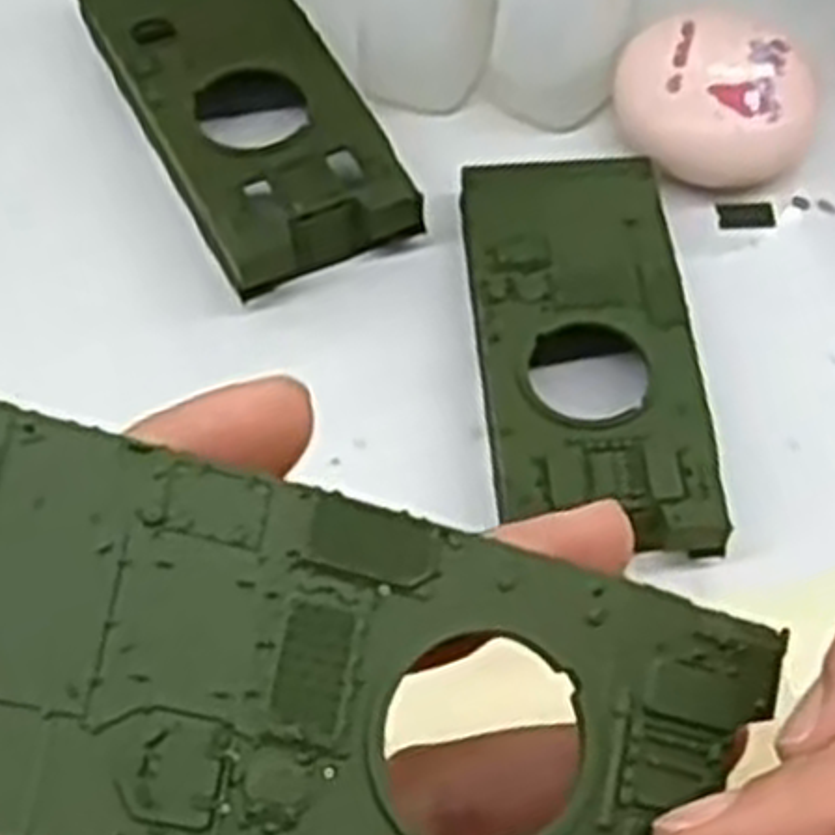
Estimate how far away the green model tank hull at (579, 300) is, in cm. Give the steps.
Opposite edges: (602, 158), (653, 553)
Real span ≈ 8.8 cm
Span in pixels = sqrt((653 - 602)^2 + (553 - 158)^2) = 398 px
Focal length ≈ 1450 px
Depth = focal length * real span / span in pixels = 1450 * 8.8 / 398 = 32.1 cm
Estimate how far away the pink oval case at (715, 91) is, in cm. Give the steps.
Opposite edges: (612, 101), (818, 101)
Real span ≈ 5.0 cm
Span in pixels = 818 - 612 = 206 px
Depth = focal length * real span / span in pixels = 1450 * 5.0 / 206 = 35.2 cm
